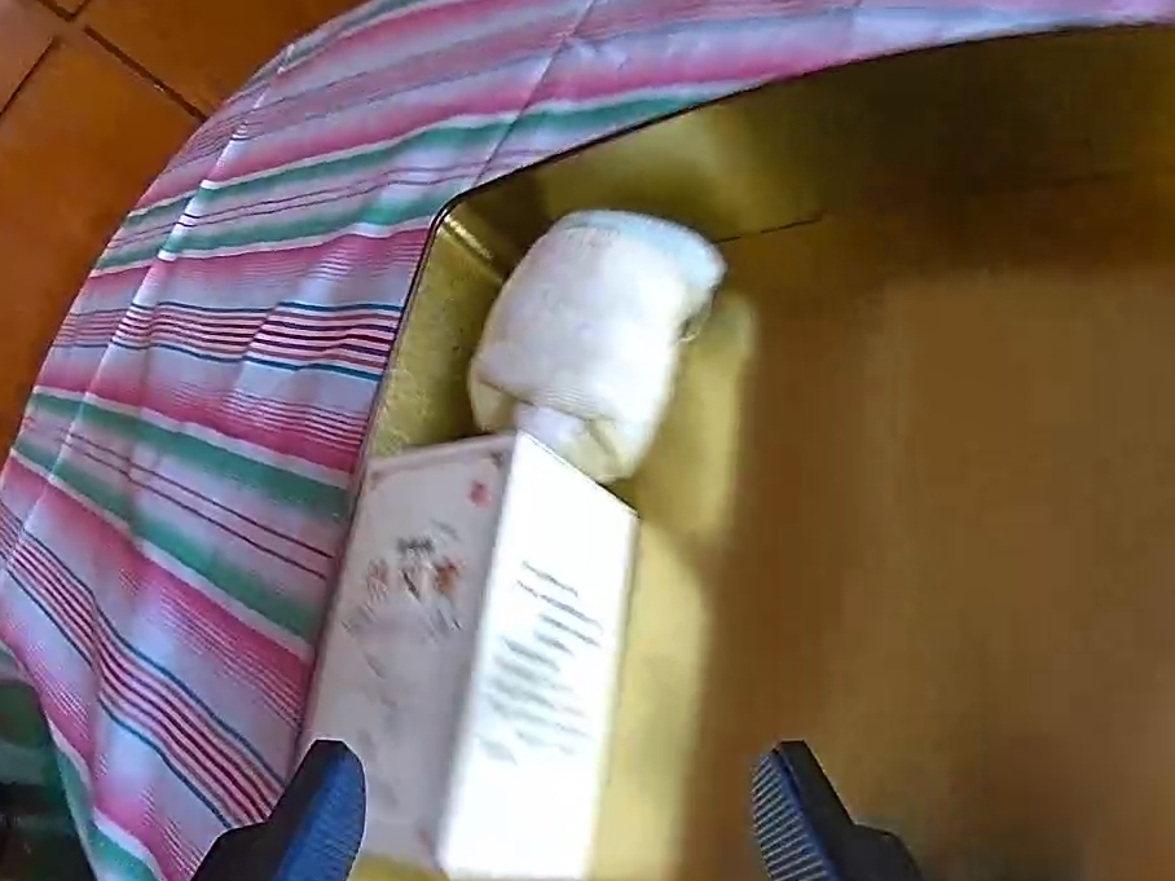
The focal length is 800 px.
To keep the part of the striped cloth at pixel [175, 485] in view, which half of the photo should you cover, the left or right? right
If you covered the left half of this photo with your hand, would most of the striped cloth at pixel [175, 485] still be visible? no
